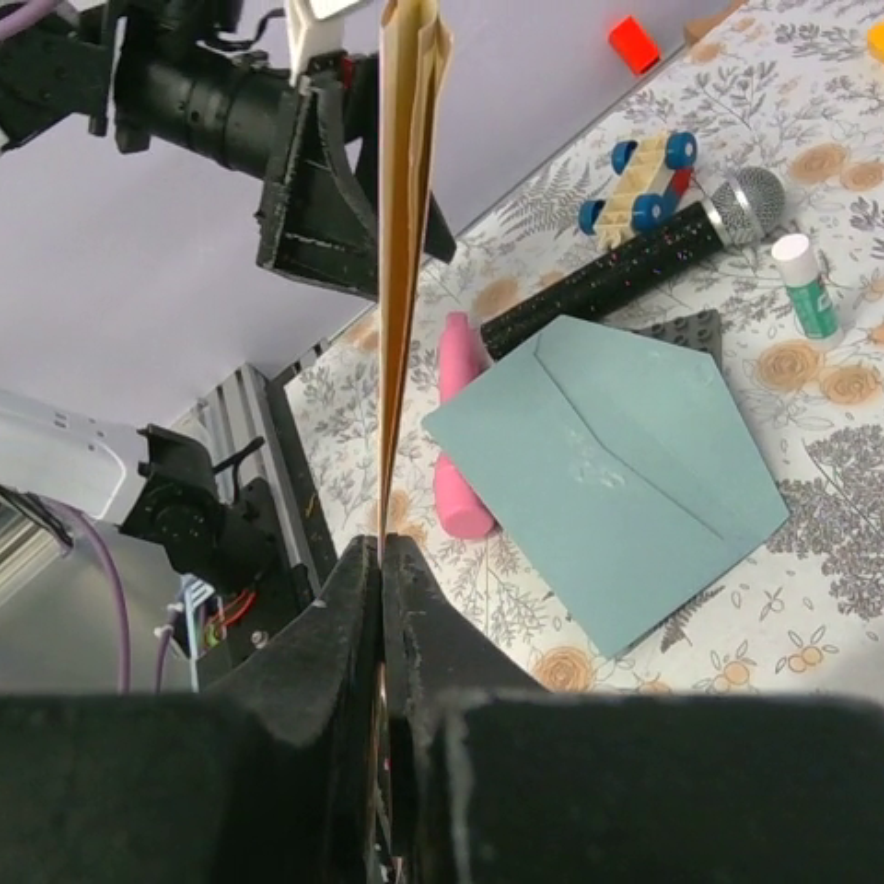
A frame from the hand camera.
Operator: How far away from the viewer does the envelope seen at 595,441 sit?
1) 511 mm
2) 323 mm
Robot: 1
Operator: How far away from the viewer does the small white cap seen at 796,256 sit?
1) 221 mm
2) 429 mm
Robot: 2
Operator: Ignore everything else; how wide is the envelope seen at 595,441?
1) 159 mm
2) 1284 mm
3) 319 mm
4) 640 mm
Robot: 1
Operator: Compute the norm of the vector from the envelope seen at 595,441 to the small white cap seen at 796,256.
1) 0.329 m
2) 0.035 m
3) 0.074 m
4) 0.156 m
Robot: 4
